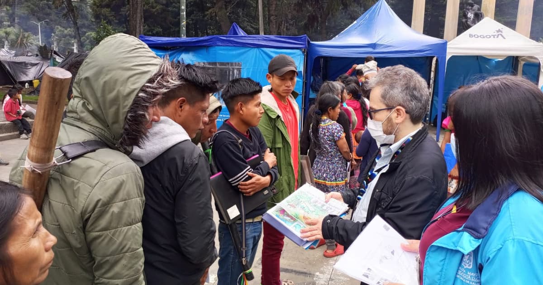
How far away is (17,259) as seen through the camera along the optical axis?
1000 mm

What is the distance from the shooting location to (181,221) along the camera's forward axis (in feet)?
5.19

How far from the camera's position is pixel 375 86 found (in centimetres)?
204

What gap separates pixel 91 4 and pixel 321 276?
31.7 m

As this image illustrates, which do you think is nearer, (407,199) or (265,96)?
(407,199)

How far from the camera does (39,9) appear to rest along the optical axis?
1843 inches

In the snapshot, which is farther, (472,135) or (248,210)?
(248,210)

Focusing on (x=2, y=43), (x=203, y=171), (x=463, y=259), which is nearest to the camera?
(x=463, y=259)

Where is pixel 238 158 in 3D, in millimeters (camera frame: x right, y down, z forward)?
(-220, 103, 2439)

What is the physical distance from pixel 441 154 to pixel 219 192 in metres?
1.35

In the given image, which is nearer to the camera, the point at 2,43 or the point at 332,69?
the point at 332,69

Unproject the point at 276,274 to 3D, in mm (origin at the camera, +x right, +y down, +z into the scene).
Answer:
(39, 1081, 3020)

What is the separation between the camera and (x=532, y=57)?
11.9 metres

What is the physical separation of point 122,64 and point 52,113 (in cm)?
29

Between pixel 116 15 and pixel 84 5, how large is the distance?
24.7 meters

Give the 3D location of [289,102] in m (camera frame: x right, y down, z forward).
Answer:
(0.17, -0.36, 3.36)

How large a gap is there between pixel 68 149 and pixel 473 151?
133 centimetres

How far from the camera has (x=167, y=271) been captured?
1676 millimetres

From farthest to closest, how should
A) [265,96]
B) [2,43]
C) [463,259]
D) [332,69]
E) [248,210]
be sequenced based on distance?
[2,43]
[332,69]
[265,96]
[248,210]
[463,259]

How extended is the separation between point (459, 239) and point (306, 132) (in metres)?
3.00

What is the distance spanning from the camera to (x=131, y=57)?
4.30 ft

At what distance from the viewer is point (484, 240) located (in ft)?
3.59

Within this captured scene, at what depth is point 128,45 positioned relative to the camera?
134cm
